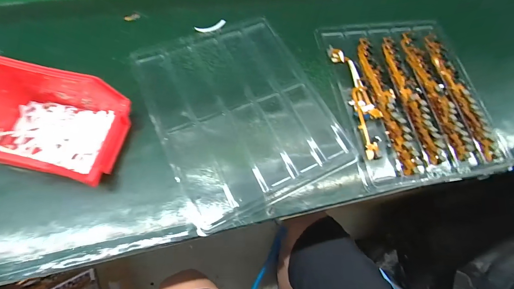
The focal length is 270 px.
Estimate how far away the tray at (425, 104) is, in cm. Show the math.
Edge pixels: (316, 30), (510, 164)
Physical size ≈ 35.5 cm
Size in the image = √((510 − 316)² + (164 − 30)²) = 236 px
Depth = focal length × physical size / size in the image = 270 × 35.5 / 236 = 40.6 cm
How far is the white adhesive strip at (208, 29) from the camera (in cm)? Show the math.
Edge pixels: (195, 30), (226, 21)
Physical size ≈ 5.0 cm
Size in the image = √((226 − 195)² + (30 − 21)²) = 32 px
Depth = focal length × physical size / size in the image = 270 × 5.0 / 32 = 42.2 cm
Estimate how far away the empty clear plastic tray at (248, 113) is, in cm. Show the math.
Edge pixels: (222, 29), (276, 217)
Physical size ≈ 26.8 cm
Size in the image = √((276 − 222)² + (217 − 29)²) = 196 px
Depth = focal length × physical size / size in the image = 270 × 26.8 / 196 = 36.9 cm
